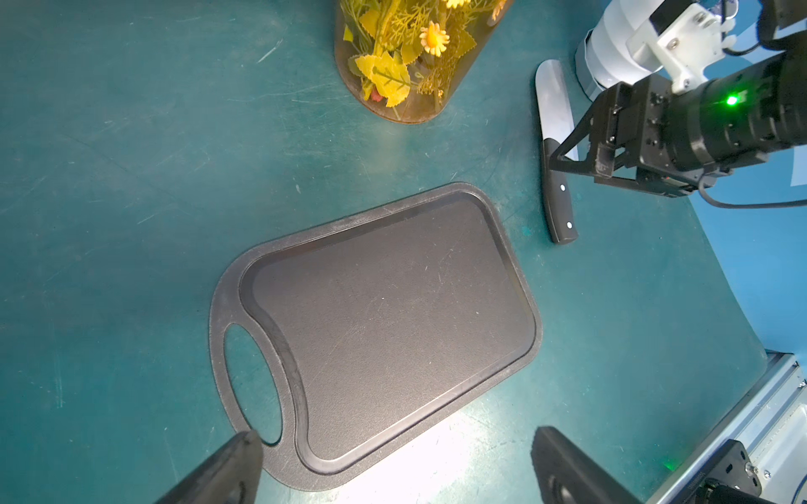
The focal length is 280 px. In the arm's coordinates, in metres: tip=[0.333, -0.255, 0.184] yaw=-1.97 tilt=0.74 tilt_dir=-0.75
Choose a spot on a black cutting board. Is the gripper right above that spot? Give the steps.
Black cutting board: at (393, 331)
Going straight down, the gripper lands at: (344, 364)
Offset right in the image ≈ 0.045 m
Offset up in the image ≈ 0.027 m
Image right, in the arm's axes = (cos(yaw), sin(yaw)) = (cos(-1.97), sin(-1.97)) = (-0.389, -0.921)
Image up, in the arm's axes = (-sin(yaw), cos(yaw)) = (0.921, -0.389)
Move = offset right * image right + offset up * image up = 0.045 * (-0.389, -0.921) + 0.027 * (0.921, -0.389) = (0.007, -0.052) m
Goal = tip + move = (0.333, -0.255) + (0.007, -0.052) = (0.340, -0.307) m
Length of the move = sqrt(0.007^2 + (-0.052)^2) = 0.052 m
Lined up (within 0.02 m)? 0.052 >= 0.02, so no
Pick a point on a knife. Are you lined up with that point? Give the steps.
Knife: at (558, 208)
Going straight down, the gripper lands at: (344, 364)
Offset right in the image ≈ 0.245 m
Offset up in the image ≈ 0.159 m
Image right, in the arm's axes = (cos(yaw), sin(yaw)) = (cos(-1.97), sin(-1.97)) = (-0.389, -0.921)
Image up, in the arm's axes = (-sin(yaw), cos(yaw)) = (0.921, -0.389)
Move = offset right * image right + offset up * image up = 0.245 * (-0.389, -0.921) + 0.159 * (0.921, -0.389) = (0.051, -0.287) m
Goal = tip + move = (0.333, -0.255) + (0.051, -0.287) = (0.384, -0.542) m
Length of the move = sqrt(0.051^2 + (-0.287)^2) = 0.291 m
Lined up (within 0.02 m)? 0.291 >= 0.02, so no
